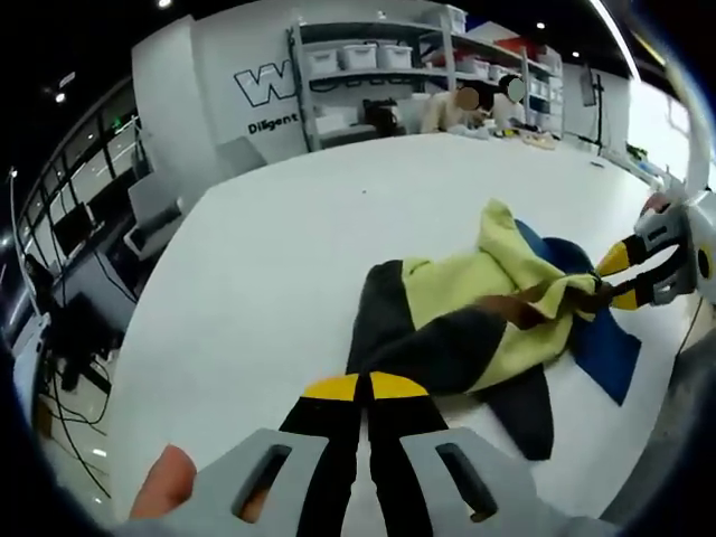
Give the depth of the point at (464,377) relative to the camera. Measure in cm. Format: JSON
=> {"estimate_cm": 12.2}
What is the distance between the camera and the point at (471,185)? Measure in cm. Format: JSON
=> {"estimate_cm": 43.8}
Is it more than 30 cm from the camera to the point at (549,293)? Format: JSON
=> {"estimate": false}
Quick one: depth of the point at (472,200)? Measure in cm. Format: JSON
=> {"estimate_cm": 38.0}
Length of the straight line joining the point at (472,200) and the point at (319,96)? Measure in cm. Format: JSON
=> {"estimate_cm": 240.0}
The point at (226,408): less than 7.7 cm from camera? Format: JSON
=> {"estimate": false}
